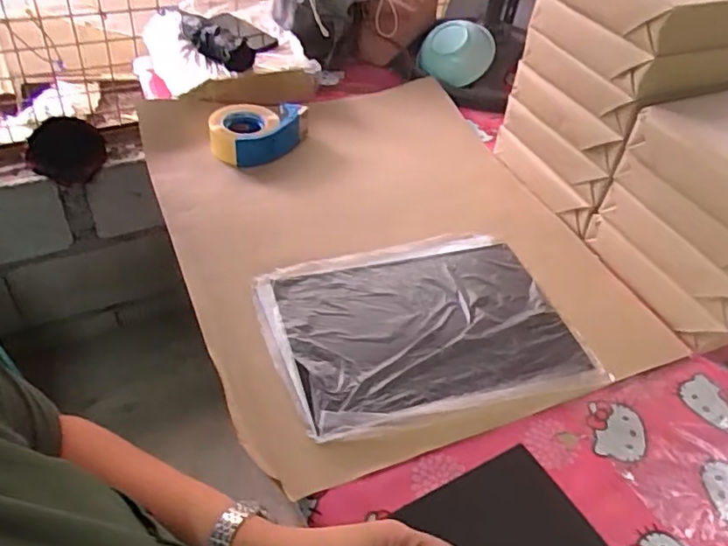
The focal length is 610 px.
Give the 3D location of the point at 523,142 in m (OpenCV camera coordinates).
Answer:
(0.282, -0.231, 1.074)

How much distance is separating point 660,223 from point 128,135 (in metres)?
1.057

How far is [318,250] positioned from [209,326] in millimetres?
205

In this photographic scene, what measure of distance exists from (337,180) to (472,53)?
44.4 cm

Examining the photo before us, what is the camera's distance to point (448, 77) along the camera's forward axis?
126.4 cm

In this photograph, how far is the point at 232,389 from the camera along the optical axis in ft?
2.353

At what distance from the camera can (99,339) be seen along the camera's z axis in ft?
4.883

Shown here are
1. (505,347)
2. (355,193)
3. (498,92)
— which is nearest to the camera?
(505,347)

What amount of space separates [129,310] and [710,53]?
1327 millimetres

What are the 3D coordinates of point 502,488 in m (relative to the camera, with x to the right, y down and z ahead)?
(0.150, 0.234, 0.659)

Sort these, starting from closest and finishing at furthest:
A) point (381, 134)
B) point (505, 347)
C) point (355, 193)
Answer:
point (505, 347), point (355, 193), point (381, 134)

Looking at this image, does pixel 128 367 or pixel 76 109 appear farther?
pixel 128 367

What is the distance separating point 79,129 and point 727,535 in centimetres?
128.3

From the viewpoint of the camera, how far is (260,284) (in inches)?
33.06

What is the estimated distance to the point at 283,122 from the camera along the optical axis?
1.041 metres

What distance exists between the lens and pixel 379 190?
1.044 m

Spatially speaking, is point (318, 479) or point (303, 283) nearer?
point (318, 479)

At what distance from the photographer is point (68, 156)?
1.233 meters

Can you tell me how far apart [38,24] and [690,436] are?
1273mm

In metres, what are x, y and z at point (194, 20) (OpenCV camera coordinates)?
(-0.317, -0.473, 1.138)

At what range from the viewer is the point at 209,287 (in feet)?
2.741

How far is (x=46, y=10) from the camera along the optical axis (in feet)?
3.699

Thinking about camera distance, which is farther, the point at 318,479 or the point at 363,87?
the point at 363,87
